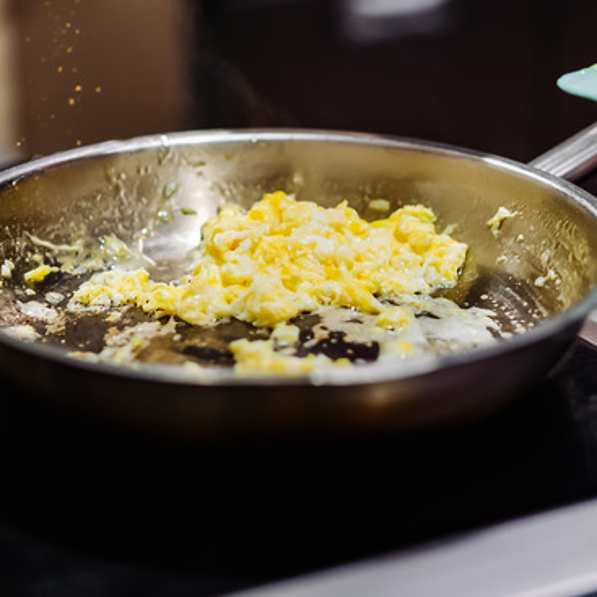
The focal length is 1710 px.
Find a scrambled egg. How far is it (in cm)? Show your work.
Position in the image: (291, 267)
Endpoints: (74, 296), (464, 244)
Size in pixels = √((464 - 74)² + (296 - 244)²) = 393 px
Actual size ≈ 16.8 cm
Depth = focal length × actual size / size in pixels = 1710 × 16.8 / 393 = 73.1 cm
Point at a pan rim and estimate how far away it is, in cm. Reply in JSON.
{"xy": [270, 381], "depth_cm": 57.0}
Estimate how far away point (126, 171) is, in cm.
78.2
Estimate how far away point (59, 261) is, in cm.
76.4
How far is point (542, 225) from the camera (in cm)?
72.6
